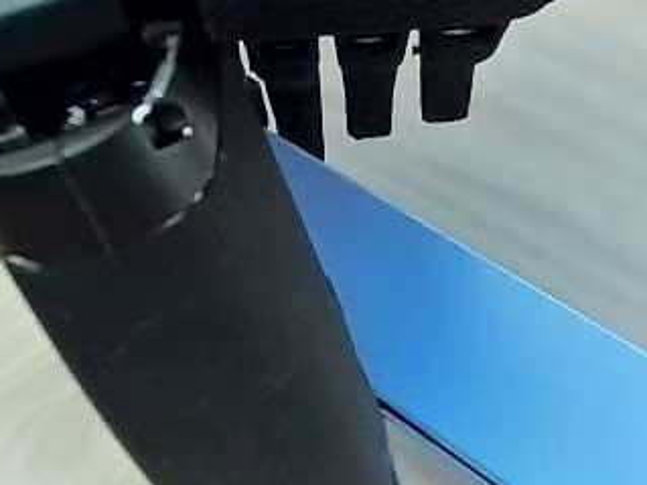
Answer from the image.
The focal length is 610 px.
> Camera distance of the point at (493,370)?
The point at (493,370) sits about 103 millimetres away.
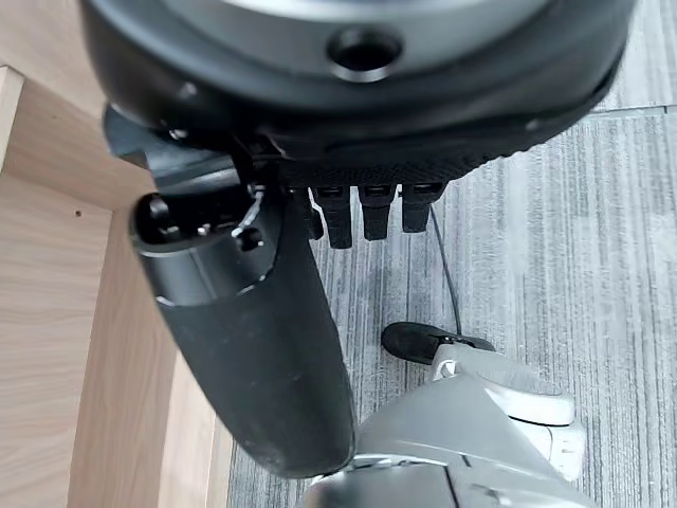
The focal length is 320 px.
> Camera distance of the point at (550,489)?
The point at (550,489) sits about 126 millimetres away.
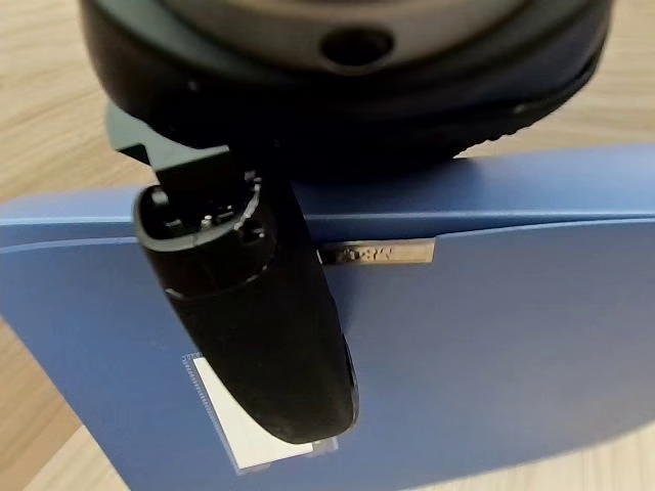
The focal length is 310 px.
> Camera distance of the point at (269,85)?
The point at (269,85) sits about 53 millimetres away.
